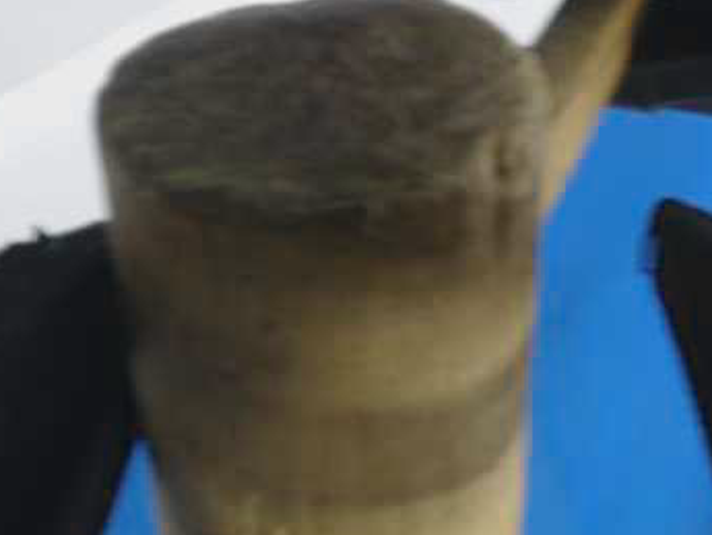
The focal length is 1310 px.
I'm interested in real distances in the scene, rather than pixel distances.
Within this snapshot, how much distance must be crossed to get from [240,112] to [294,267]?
17mm

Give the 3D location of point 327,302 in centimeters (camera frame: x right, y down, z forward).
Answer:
(-0.2, 0.3, 10.7)

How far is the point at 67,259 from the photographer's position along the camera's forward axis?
134mm

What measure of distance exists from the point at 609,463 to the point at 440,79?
436 mm

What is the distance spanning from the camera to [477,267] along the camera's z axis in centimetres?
11.0

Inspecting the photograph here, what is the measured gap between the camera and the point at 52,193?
31.4 cm

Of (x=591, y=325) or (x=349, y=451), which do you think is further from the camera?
(x=591, y=325)

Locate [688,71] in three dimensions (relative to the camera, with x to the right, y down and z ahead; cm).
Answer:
(5.7, -3.3, 22.1)

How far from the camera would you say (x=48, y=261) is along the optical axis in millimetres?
133

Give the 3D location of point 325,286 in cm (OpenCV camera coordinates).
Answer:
(-0.2, 0.1, 10.6)

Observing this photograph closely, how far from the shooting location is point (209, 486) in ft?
0.415

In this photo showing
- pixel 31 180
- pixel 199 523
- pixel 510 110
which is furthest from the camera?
pixel 31 180

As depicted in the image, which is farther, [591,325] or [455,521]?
[591,325]

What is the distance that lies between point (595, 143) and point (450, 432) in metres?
0.422

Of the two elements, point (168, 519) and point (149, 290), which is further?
point (168, 519)

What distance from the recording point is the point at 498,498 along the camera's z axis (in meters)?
0.134

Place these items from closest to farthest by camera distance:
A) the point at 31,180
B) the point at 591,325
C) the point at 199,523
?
1. the point at 199,523
2. the point at 31,180
3. the point at 591,325

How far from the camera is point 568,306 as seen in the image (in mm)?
509

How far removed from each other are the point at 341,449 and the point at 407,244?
0.89 inches

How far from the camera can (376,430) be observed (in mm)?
116

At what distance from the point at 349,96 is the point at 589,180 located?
0.420 m

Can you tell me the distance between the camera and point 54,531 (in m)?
0.132
